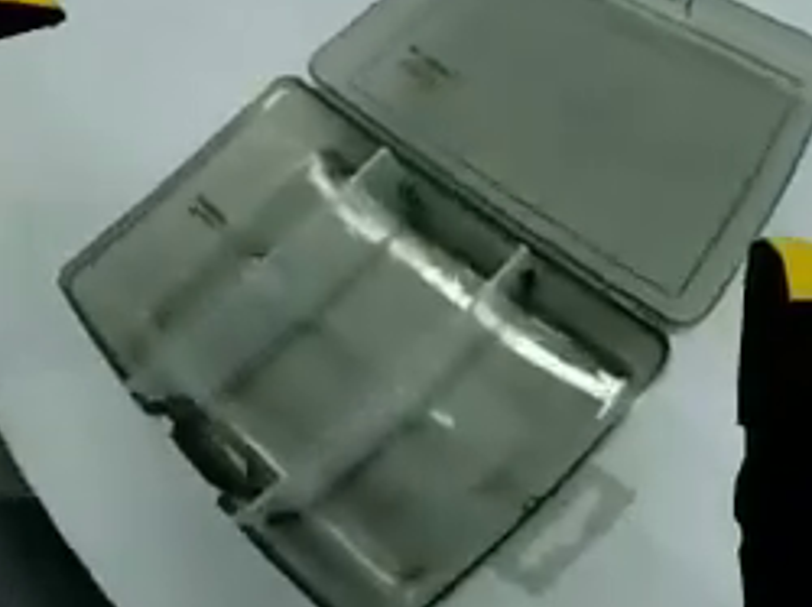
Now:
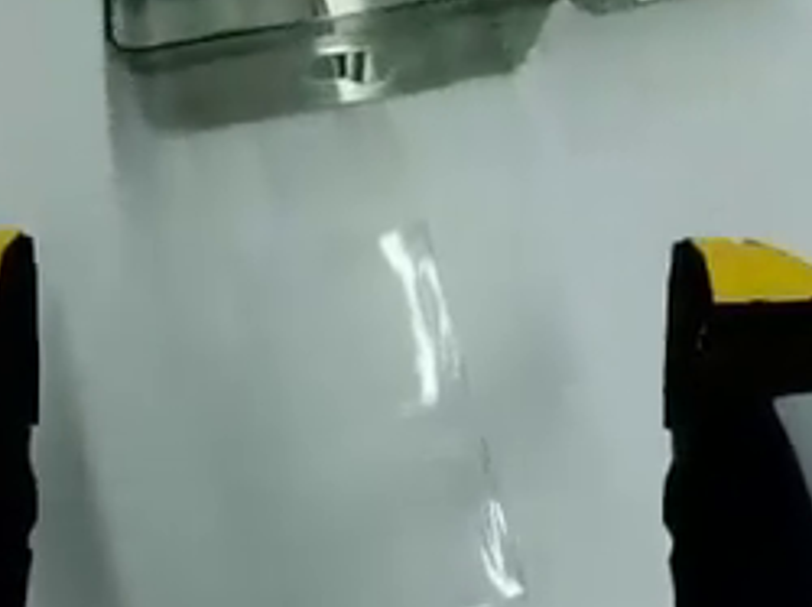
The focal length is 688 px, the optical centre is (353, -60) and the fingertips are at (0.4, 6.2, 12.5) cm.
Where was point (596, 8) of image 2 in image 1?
[696, 319]
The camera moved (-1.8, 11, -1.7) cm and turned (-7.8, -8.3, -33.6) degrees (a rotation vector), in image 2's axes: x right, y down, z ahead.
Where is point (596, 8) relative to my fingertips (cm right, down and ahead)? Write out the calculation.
Match in image 1: (696, 319)
Lens distortion: too large to triangulate
Depth by eye ≈ 17.6 cm
Right of the camera ≈ 6.5 cm
Down from the camera ≈ 1.8 cm
Offset = (right, down, depth) - fingertips = (6.5, 1.8, 17.6) - (0.4, 6.2, 12.5) = (6.1, -4.4, 5.1) cm
Would closing now pinch that exact spot? no
